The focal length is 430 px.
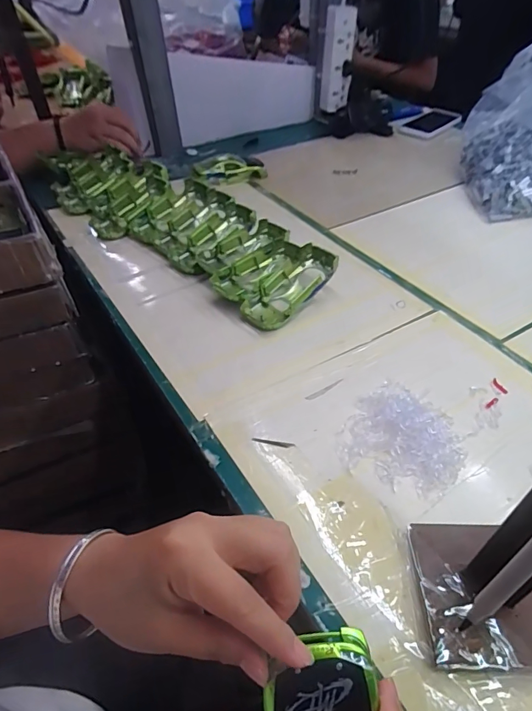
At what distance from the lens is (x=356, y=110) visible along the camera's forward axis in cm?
97.5

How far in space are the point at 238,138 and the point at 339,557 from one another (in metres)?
0.898

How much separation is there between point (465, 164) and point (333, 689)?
854mm

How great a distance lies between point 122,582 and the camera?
0.185m

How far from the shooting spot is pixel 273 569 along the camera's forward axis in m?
0.180

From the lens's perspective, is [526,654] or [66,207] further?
[66,207]

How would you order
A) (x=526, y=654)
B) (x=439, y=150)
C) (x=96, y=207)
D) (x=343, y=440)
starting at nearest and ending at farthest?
(x=526, y=654), (x=343, y=440), (x=96, y=207), (x=439, y=150)

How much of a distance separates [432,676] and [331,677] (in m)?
0.123

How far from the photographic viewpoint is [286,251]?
59.6 cm

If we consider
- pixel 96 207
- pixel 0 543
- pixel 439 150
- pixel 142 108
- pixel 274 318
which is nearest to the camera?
pixel 0 543

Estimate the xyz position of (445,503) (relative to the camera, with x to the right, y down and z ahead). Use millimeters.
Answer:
(152, 126, 337)

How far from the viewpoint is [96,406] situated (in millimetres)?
631

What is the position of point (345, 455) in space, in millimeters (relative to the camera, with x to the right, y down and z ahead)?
(74, 94, 378)

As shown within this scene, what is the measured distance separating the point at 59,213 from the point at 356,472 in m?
0.624

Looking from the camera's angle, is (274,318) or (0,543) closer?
(0,543)

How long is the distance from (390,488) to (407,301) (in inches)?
10.72

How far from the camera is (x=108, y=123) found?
0.826m

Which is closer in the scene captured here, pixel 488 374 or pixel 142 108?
pixel 488 374

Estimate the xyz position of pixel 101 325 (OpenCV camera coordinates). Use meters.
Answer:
(-0.243, -0.033, 0.691)

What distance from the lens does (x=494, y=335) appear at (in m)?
0.497

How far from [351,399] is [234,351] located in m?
0.143

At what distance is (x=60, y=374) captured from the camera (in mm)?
574

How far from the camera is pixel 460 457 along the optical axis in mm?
368
